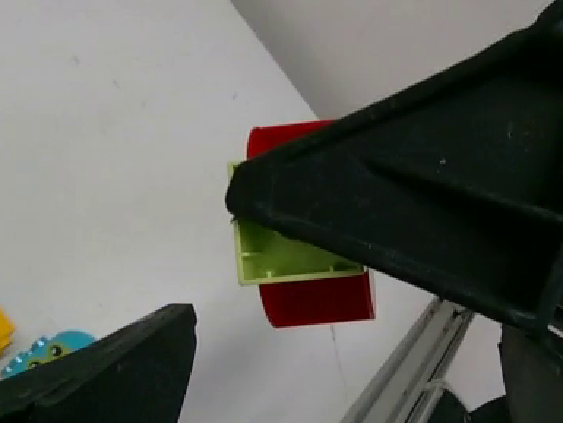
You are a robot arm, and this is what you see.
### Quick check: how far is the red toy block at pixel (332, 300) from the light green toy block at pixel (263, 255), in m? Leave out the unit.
0.029

